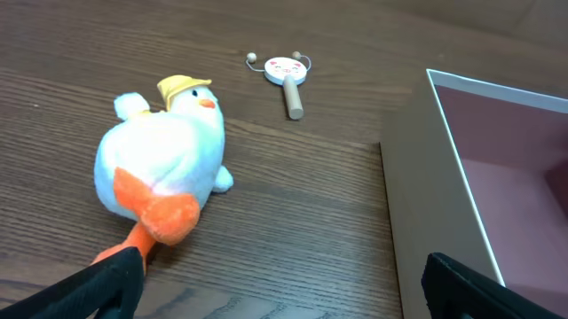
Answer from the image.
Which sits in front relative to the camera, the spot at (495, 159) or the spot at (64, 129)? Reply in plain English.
The spot at (64, 129) is closer.
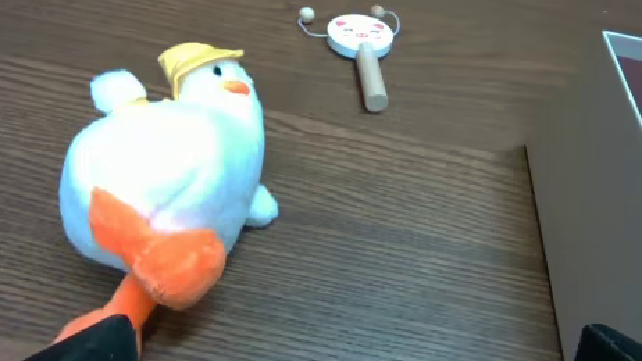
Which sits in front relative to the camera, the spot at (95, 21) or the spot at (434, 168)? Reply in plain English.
The spot at (434, 168) is closer.
